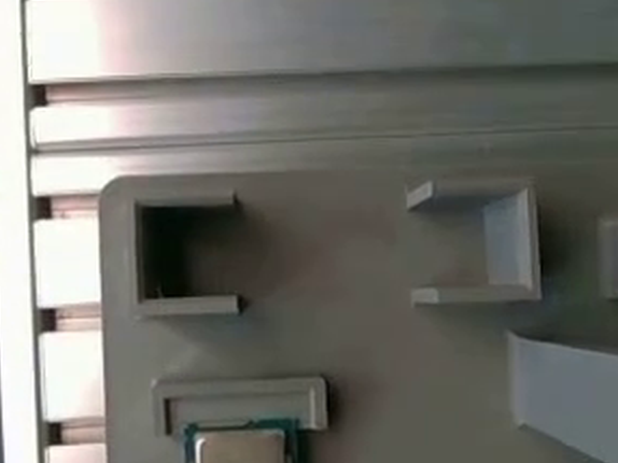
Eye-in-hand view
- deeper object, the surface at 392,347 vs the surface at 586,438: The surface at 392,347
- dist the surface at 586,438 to the grey fixture plate at 459,436: 2.5 inches
- the grey fixture plate at 459,436 depth value: 11.8 inches
- viewer distance to the surface at 487,296: 10.3 inches
- the surface at 431,268 distance from lens: 11.9 inches
- the surface at 186,87 depth value: 12.1 inches
- the surface at 67,326 depth from viewpoint: 11.9 inches
- direct distance the surface at 487,296–the surface at 186,87: 5.1 inches
